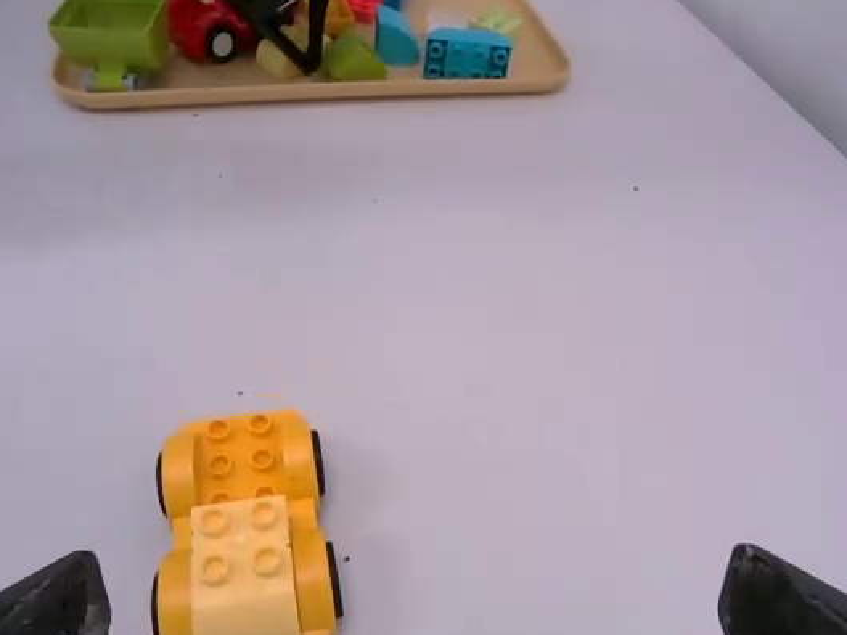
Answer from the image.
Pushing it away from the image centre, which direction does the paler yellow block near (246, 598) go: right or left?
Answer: left
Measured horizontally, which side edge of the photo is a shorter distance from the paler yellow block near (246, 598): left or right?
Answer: left
